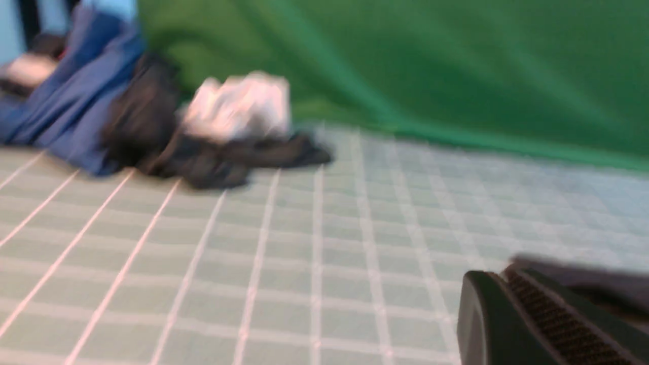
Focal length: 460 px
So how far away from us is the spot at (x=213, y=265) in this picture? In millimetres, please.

Approximately 360 millimetres

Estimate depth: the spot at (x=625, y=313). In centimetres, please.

Approximately 35.2 centimetres

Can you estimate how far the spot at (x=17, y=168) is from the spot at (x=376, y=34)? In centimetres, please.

Approximately 43.5 centimetres

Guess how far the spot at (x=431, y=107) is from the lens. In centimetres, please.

Approximately 64.4 centimetres

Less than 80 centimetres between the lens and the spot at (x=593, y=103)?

Yes

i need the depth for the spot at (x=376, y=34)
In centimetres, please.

Approximately 60.0 centimetres

